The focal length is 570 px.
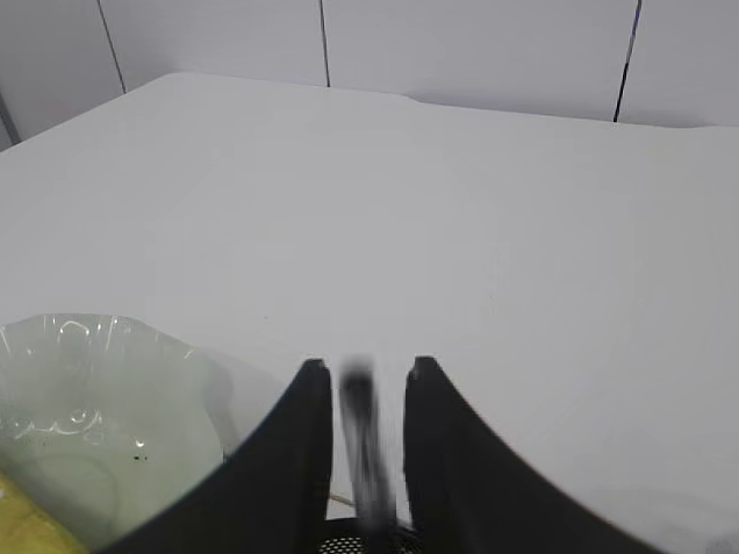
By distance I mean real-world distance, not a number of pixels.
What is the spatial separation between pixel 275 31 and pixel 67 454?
0.660 m

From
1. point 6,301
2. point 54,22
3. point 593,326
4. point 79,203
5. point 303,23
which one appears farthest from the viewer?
point 54,22

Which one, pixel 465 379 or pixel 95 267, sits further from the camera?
pixel 95 267

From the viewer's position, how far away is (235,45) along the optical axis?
861mm

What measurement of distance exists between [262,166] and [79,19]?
1.908ft

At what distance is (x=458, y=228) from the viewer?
0.513 m

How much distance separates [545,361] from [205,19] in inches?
29.34

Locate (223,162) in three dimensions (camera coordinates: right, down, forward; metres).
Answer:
(-0.168, -0.133, 0.656)

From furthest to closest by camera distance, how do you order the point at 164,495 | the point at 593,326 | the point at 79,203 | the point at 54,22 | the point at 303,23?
1. the point at 54,22
2. the point at 303,23
3. the point at 79,203
4. the point at 593,326
5. the point at 164,495

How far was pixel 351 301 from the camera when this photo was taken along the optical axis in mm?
441

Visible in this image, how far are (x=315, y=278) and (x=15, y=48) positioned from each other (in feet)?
3.221

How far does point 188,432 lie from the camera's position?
0.309 metres

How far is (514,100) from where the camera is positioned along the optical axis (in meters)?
0.720

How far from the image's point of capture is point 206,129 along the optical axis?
74.0cm

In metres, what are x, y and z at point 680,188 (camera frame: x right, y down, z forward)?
(0.294, -0.084, 0.542)

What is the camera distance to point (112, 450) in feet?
1.119

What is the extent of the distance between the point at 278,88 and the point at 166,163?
0.255m

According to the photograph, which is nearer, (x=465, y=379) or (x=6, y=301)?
(x=465, y=379)

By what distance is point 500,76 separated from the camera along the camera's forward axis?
2.324 ft

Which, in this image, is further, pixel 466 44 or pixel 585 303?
pixel 466 44

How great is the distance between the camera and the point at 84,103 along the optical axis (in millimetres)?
1094

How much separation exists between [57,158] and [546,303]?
23.58 inches

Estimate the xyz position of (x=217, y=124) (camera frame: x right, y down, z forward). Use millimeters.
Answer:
(-200, -201, 748)
